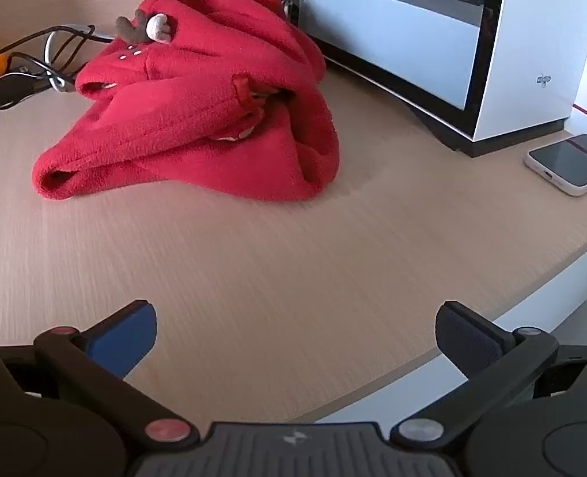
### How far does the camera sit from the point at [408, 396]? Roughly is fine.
21 cm from the camera.

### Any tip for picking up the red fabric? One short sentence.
Pinch a raised fold and lift slowly so it doesn't drag anything along.

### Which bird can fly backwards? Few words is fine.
The hummingbird

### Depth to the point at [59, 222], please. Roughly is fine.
The depth is 26 cm.

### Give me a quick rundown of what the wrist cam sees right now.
A light wood-look tabletop with a crumpled red fleece item near the back and some dark cables at the far left. On the right there's a white box-like object with black edges and a phone lying beside it. The open gripper jaws are in the foreground.

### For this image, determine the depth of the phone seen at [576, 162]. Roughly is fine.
I'd say 34 cm.

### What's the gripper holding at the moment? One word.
Nothing

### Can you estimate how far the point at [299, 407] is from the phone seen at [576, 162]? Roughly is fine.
That's roughly 34 cm.

